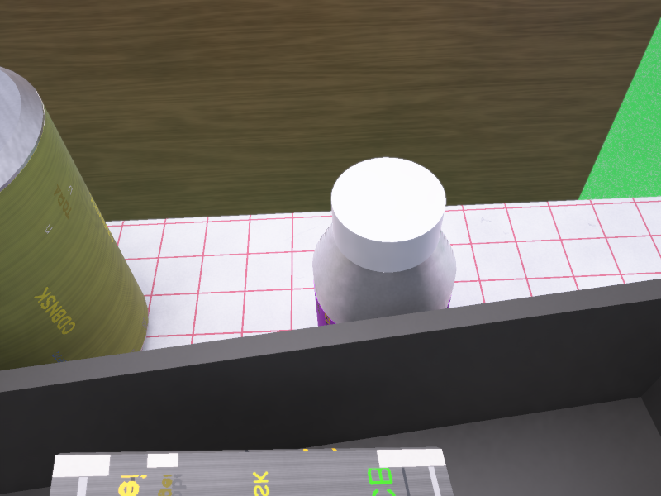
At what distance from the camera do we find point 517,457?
0.199m

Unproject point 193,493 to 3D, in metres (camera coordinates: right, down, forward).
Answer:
(-0.027, 0.049, 0.117)

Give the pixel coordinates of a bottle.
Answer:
(383,245)

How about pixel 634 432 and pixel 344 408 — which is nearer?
pixel 344 408

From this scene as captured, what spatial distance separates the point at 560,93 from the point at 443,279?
1.871 ft

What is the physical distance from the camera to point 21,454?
17.4cm

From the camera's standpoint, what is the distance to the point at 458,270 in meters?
0.251

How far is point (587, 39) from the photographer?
23.65 inches

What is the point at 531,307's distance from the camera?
152 millimetres

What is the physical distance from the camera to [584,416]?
0.680 ft

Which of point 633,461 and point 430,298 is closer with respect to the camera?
point 430,298

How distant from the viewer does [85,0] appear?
55.0 centimetres

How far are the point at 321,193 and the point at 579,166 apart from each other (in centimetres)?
33.5

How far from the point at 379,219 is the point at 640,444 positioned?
13.2 centimetres

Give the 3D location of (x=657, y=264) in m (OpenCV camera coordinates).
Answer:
(0.141, 0.007, 0.250)

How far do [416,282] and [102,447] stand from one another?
0.356 feet

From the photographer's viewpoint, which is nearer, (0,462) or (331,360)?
(331,360)

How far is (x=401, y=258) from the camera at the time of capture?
0.149 m
